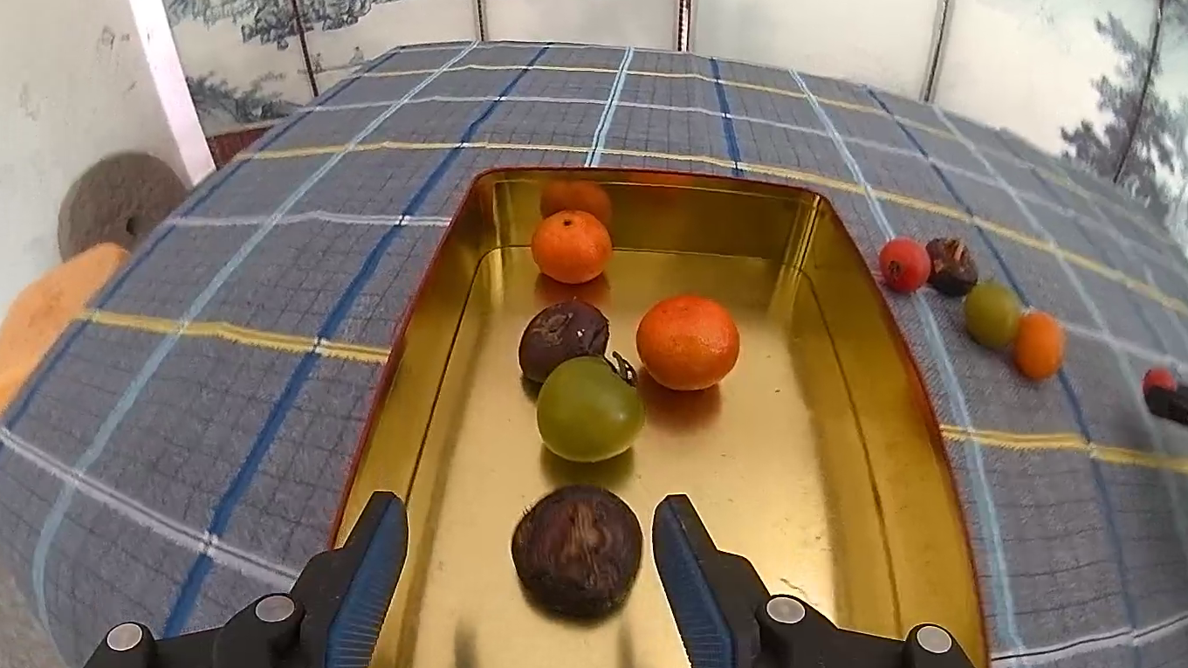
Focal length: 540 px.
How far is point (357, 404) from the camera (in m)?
0.22
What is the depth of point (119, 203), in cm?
114.7
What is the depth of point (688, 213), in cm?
25.3
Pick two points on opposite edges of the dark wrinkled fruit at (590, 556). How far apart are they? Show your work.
Real size ≈ 3.9 cm
Endpoints: (514, 531), (638, 572)
Apparent size = √((638 - 514)² + (572 - 531)²) = 131 px
